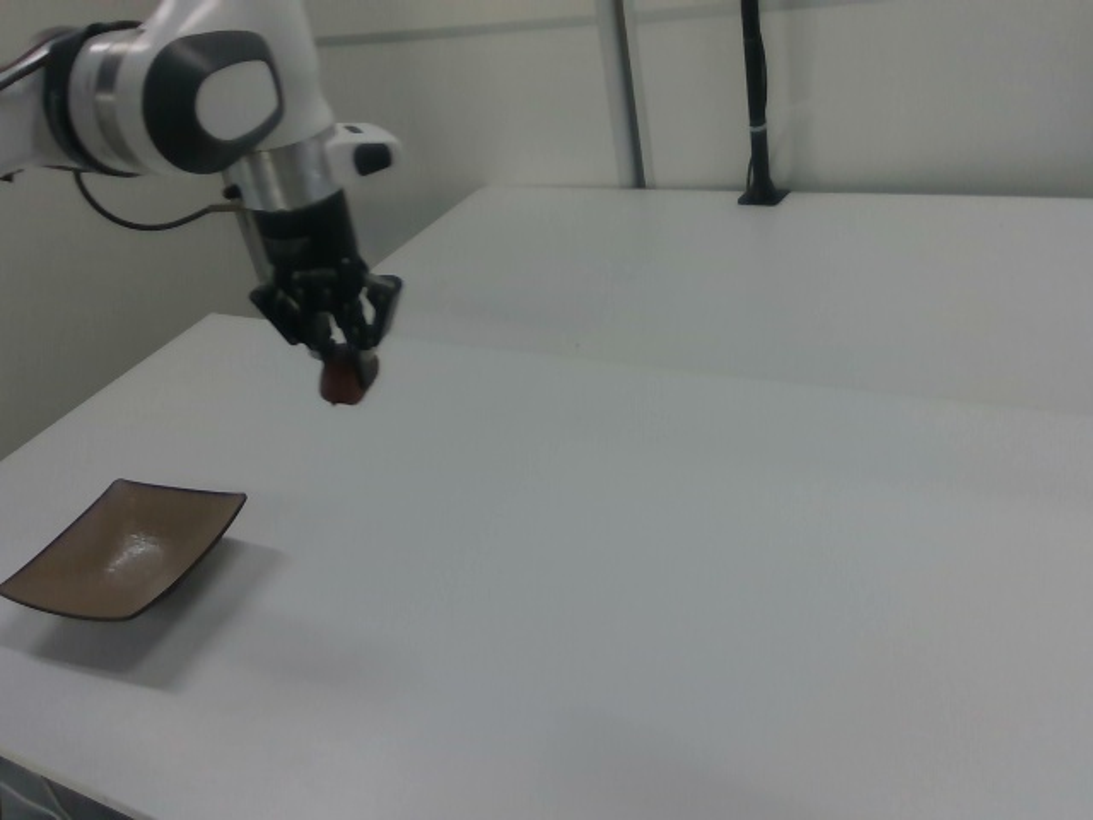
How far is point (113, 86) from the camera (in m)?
0.673
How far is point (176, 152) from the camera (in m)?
0.683
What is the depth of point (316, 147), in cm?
78.5
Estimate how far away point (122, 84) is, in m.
0.669
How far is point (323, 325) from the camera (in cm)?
91.3
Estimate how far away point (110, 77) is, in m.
0.674
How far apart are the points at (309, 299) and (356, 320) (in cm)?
4.2
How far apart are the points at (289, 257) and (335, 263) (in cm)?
4.0
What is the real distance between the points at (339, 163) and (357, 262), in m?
0.088
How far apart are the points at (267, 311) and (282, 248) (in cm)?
9.1
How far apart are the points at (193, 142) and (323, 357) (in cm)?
26.4
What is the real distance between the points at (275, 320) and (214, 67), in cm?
26.5
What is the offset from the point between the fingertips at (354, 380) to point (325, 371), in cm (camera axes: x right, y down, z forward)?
-2.3, -0.7, -1.2
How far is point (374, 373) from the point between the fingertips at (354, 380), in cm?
2.8
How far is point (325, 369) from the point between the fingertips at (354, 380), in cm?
2.8
